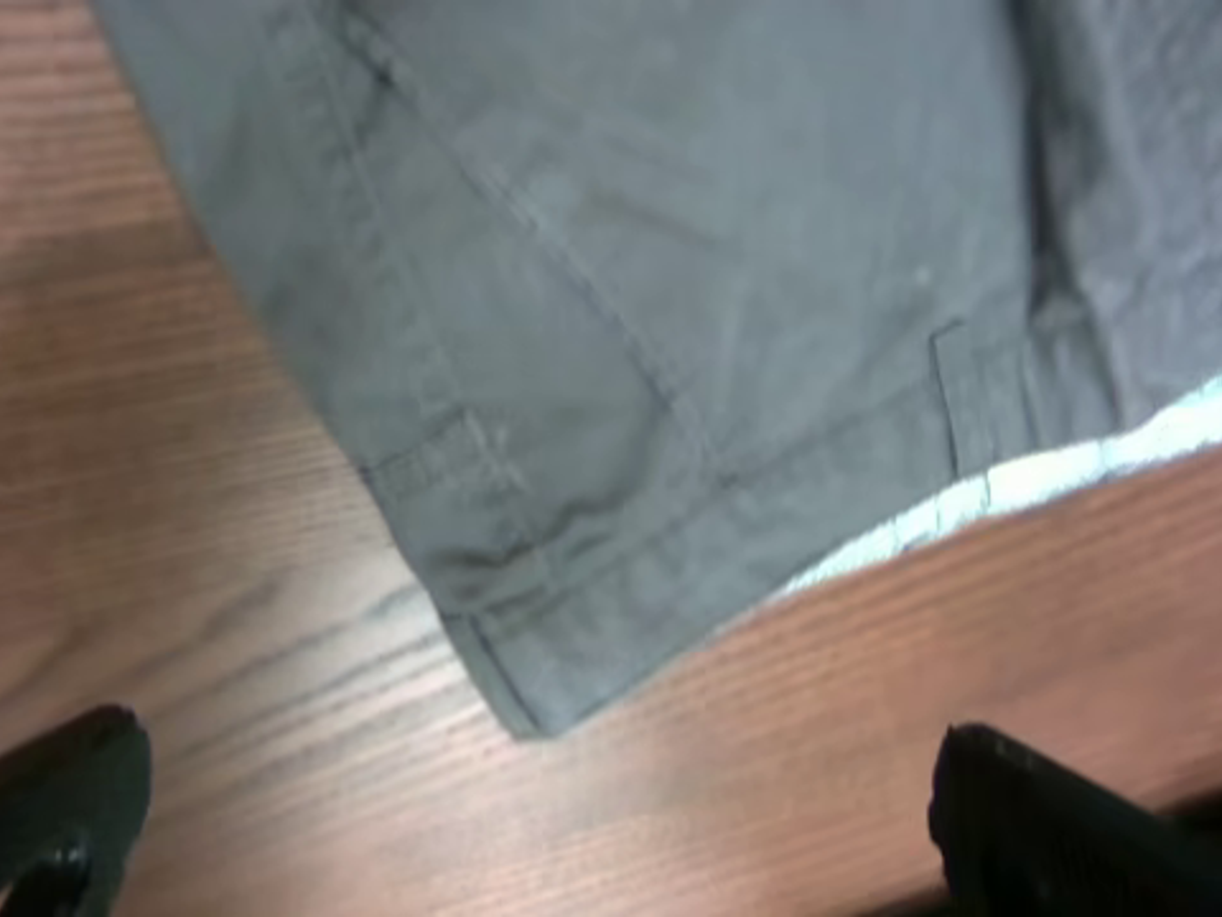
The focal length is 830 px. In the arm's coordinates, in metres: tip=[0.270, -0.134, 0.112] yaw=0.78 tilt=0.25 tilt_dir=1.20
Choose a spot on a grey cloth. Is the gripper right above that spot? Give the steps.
Grey cloth: at (698, 266)
Where the gripper would land: (430, 432)
Offset right in the picture ~ 0.068 m
Offset up in the picture ~ 0.039 m
Picture right, in the arm's axes = (cos(yaw), sin(yaw)) = (cos(0.78), sin(0.78)) = (0.711, 0.703)
Picture up, in the arm's axes = (-sin(yaw), cos(yaw)) = (-0.703, 0.711)
Move = offset right * picture right + offset up * picture up = 0.068 * (0.711, 0.703) + 0.039 * (-0.703, 0.711) = (0.021, 0.076) m
Target = tip + move = (0.270, -0.134) + (0.021, 0.076) = (0.291, -0.058) m
Length of the move = sqrt(0.021**2 + 0.076**2) = 0.079 m
Lined up (within 0.02 m)? 0.079 >= 0.02, so no
